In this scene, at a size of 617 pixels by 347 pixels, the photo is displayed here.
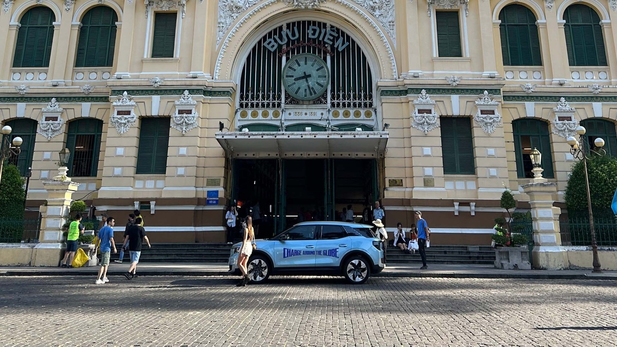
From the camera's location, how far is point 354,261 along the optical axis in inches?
467

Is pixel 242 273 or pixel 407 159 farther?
pixel 407 159

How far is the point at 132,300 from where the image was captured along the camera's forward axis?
9.02m

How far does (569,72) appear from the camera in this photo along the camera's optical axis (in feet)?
71.7

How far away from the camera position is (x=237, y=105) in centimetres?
2211

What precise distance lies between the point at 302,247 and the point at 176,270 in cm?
535

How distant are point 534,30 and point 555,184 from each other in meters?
8.83

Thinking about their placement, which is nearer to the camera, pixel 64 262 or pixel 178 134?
pixel 64 262

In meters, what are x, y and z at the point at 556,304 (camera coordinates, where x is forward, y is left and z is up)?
(8.66, -5.38, -2.85)

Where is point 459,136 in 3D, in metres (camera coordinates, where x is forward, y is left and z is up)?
(20.84, -7.91, 1.96)

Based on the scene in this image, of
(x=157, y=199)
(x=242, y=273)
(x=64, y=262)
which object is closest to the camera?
(x=242, y=273)

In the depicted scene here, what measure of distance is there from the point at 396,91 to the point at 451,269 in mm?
10123

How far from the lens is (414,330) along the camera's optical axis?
21.1ft

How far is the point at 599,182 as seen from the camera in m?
17.8

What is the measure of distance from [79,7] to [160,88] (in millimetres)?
7826

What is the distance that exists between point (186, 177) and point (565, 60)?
841 inches

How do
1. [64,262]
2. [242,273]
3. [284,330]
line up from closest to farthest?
[284,330], [242,273], [64,262]

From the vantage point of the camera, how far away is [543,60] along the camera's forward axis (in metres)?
22.0

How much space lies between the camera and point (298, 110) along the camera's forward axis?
71.7ft

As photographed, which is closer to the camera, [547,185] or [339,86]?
[547,185]

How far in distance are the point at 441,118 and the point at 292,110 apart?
7.94m

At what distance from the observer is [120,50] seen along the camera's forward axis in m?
21.6

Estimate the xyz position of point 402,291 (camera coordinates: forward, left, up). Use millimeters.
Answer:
(10414, -2444, -3092)
